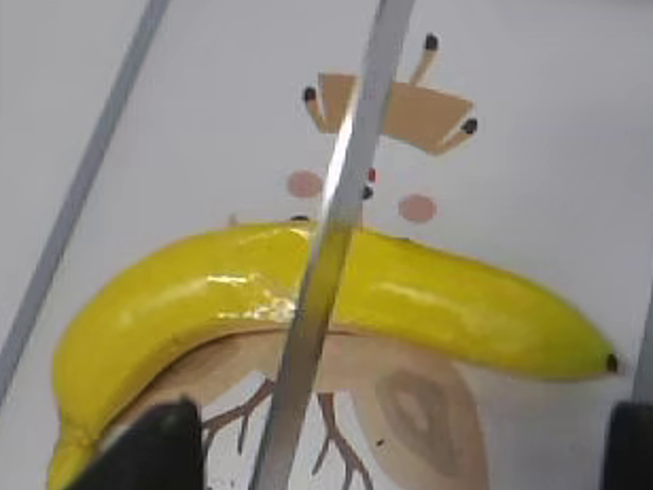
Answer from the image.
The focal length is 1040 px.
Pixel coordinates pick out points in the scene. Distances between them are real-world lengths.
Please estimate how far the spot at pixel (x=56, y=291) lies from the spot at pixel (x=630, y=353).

20.7 centimeters

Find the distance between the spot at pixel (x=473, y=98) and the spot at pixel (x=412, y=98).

2.3 centimeters

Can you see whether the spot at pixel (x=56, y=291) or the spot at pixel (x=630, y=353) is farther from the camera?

The spot at pixel (x=56, y=291)

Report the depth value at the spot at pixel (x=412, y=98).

38.8 centimeters

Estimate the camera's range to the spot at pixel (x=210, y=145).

39.9 centimeters

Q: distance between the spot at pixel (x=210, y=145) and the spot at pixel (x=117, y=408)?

10.5 centimeters

